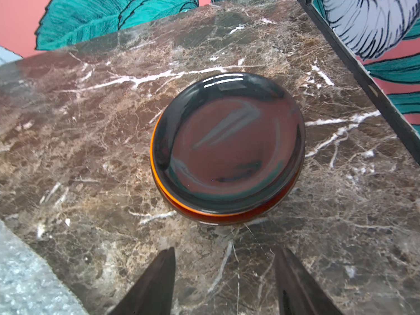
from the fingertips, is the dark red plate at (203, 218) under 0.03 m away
No.
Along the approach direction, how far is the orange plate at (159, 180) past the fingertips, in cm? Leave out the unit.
8
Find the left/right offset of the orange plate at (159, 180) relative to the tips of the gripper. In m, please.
left 0.06
